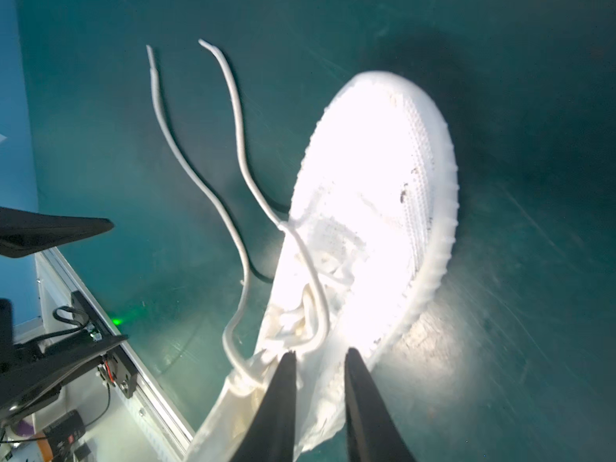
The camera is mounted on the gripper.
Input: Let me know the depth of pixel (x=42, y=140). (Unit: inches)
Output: about 17 inches
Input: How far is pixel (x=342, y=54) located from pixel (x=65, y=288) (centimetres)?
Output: about 66 centimetres
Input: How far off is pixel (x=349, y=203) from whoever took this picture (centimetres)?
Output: about 13 centimetres
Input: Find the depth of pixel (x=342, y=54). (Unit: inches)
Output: about 6 inches
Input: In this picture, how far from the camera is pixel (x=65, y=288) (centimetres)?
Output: about 54 centimetres
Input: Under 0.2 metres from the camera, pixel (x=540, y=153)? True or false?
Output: true
